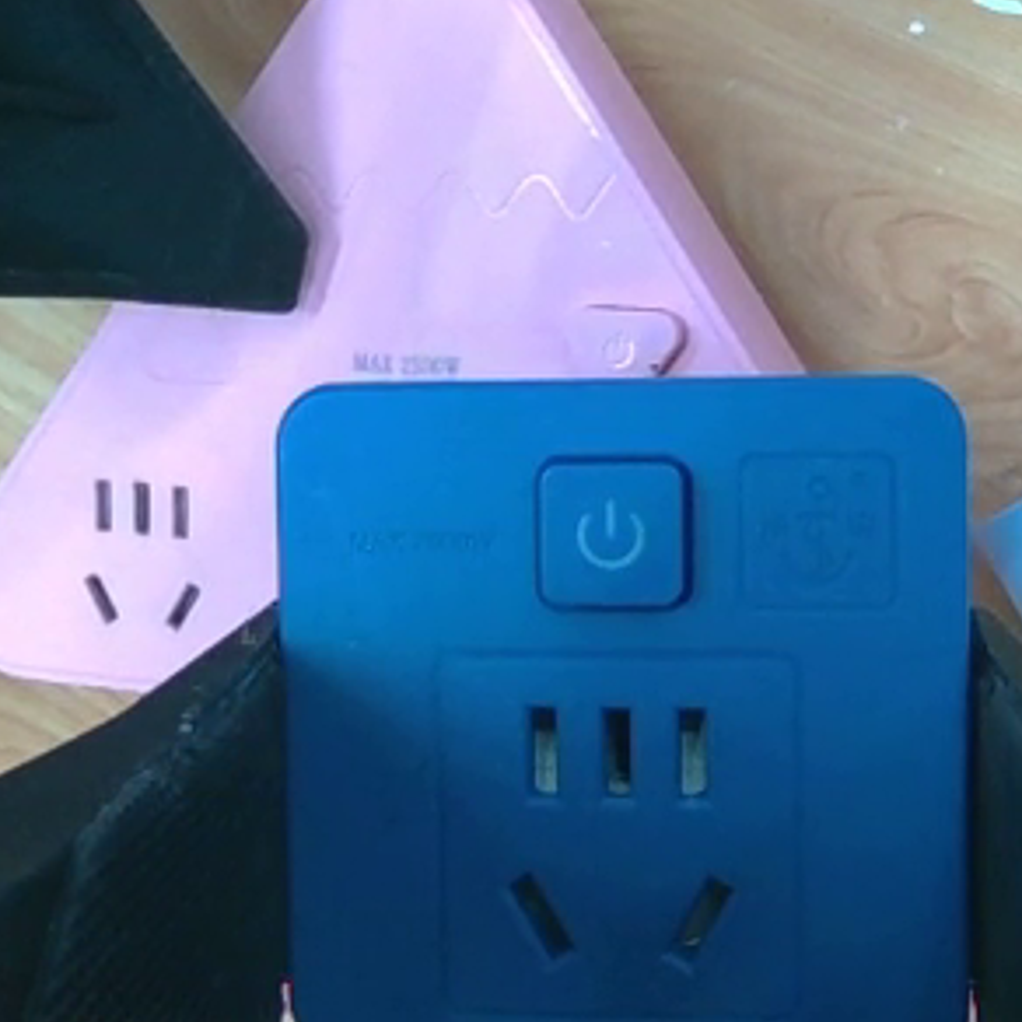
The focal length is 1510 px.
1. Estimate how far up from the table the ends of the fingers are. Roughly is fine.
91 mm.
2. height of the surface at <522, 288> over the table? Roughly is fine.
41 mm.
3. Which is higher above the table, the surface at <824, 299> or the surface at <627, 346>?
The surface at <627, 346>.
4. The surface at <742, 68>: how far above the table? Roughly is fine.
0 mm.
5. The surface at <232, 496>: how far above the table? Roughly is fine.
33 mm.
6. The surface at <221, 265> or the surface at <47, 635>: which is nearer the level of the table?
The surface at <47, 635>.
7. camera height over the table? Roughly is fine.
237 mm.
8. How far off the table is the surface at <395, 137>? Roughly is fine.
42 mm.
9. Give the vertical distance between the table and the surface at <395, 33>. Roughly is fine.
42 mm.
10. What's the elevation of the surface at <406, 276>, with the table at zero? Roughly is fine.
40 mm.
